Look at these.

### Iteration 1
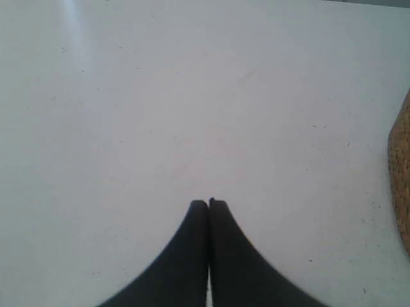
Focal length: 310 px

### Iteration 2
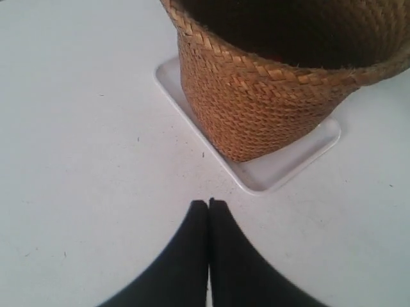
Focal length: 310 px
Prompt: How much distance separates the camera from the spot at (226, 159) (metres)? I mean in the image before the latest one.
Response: 0.310 metres

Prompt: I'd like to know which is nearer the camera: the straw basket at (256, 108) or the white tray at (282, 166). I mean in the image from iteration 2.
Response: the straw basket

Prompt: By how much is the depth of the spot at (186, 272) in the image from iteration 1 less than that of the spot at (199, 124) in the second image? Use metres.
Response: 0.392 metres

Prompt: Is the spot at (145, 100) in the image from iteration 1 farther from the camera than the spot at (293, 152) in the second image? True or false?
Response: false

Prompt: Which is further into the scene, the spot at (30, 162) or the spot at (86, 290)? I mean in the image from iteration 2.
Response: the spot at (30, 162)

